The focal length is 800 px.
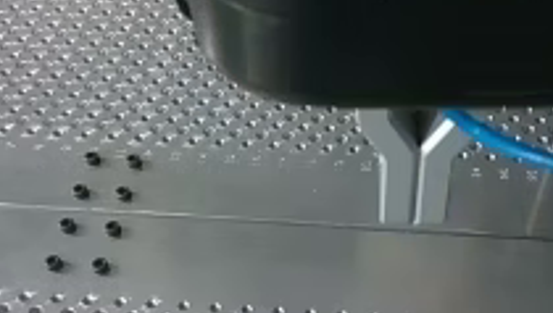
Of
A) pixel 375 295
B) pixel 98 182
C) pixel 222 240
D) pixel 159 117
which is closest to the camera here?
pixel 375 295

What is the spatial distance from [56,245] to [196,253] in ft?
0.304

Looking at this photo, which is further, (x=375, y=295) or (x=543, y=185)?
(x=543, y=185)

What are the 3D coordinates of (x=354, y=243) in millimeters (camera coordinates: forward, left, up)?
(532, -52, -58)

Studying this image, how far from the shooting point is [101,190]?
57.4 cm

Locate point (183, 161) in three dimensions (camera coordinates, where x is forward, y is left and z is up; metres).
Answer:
(0.587, 0.067, -0.004)

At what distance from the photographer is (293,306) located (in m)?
0.502

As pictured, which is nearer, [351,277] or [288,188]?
[351,277]

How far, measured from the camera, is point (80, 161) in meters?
0.593

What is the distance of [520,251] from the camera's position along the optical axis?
1.702ft

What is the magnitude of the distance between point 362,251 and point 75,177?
0.695 feet

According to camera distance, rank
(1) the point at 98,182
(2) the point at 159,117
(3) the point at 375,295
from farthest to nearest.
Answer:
(2) the point at 159,117
(1) the point at 98,182
(3) the point at 375,295

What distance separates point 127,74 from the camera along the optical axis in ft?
2.137

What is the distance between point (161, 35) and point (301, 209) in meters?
0.219

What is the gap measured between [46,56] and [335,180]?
0.267m

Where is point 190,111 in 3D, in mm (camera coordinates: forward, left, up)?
(621, 65, 34)

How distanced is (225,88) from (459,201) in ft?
0.681

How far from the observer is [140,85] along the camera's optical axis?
2.110ft

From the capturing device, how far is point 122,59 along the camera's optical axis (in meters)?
0.664

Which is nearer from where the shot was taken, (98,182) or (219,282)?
(219,282)

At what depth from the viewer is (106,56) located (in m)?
0.667

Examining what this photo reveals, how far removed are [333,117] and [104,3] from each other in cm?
23.9

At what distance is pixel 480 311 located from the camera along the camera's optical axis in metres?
0.491
